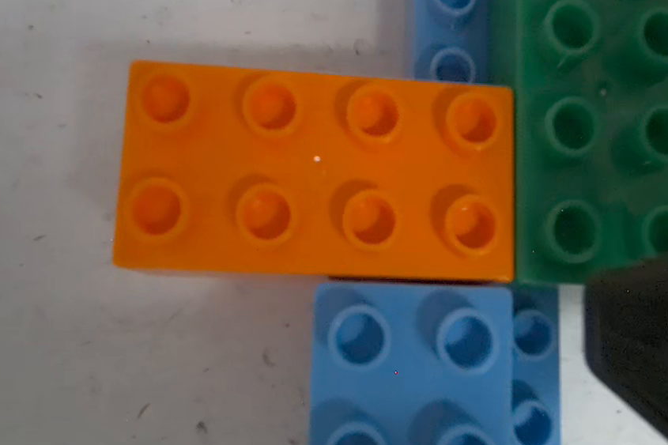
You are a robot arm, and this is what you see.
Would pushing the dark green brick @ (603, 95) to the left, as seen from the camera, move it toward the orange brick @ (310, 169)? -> yes
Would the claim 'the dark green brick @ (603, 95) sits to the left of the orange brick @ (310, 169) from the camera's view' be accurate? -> no
